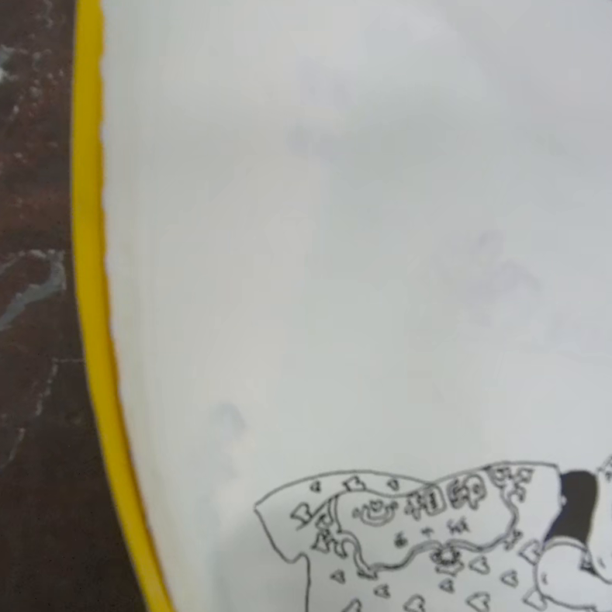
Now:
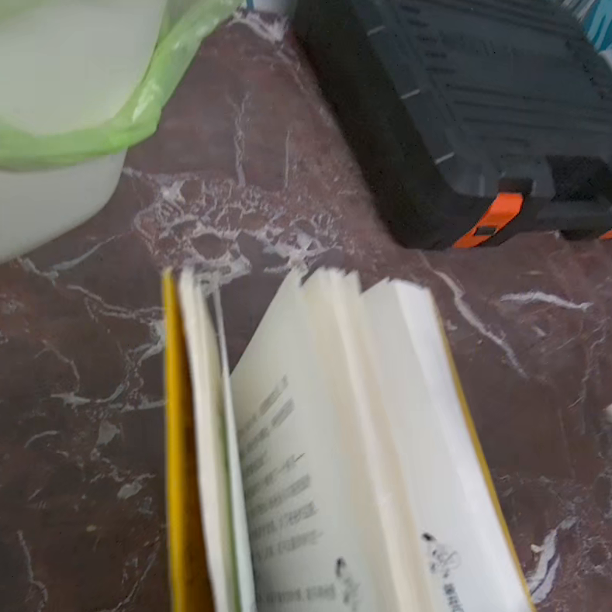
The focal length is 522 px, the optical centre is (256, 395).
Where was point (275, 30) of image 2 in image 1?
out of view
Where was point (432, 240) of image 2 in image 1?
out of view
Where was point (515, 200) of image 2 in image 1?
out of view
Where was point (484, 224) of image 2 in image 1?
out of view
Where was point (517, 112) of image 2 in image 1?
out of view
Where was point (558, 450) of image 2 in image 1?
out of view
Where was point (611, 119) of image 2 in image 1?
out of view
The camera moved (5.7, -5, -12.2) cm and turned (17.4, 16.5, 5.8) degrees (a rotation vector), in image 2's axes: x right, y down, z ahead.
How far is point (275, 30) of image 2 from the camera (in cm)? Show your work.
Match in image 1: out of view, so can't triangulate
Depth by eye ≈ 49.8 cm
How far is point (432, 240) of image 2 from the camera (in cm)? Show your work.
Match in image 1: out of view, so can't triangulate
Depth by eye ≈ 42.7 cm
